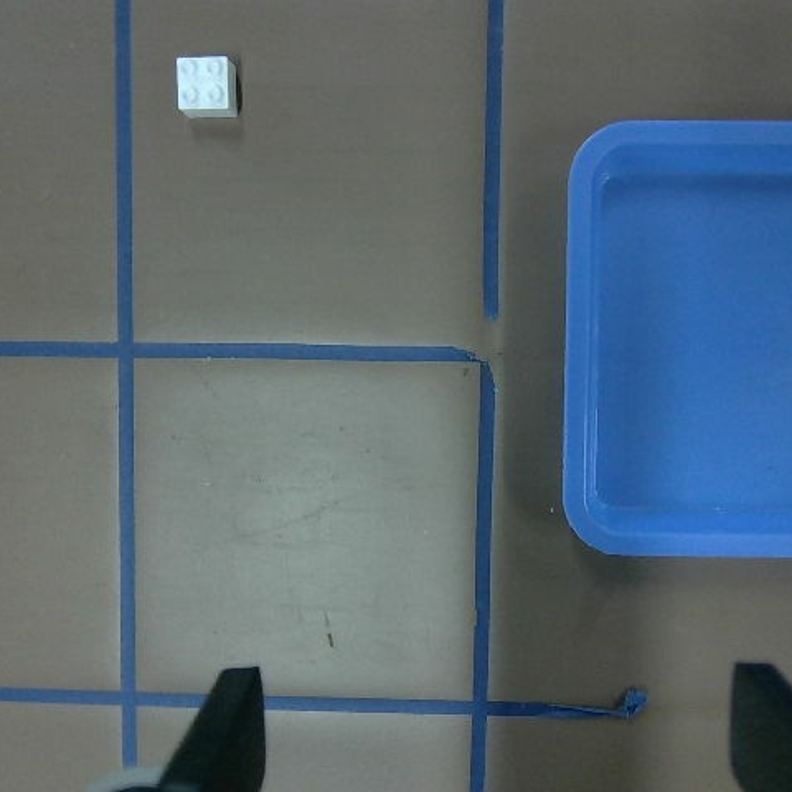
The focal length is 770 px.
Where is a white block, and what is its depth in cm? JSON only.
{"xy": [203, 78], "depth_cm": 47.9}
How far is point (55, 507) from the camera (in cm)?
51.8
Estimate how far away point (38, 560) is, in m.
0.521
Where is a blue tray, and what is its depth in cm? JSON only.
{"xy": [764, 312], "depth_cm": 49.5}
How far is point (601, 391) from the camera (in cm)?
50.2
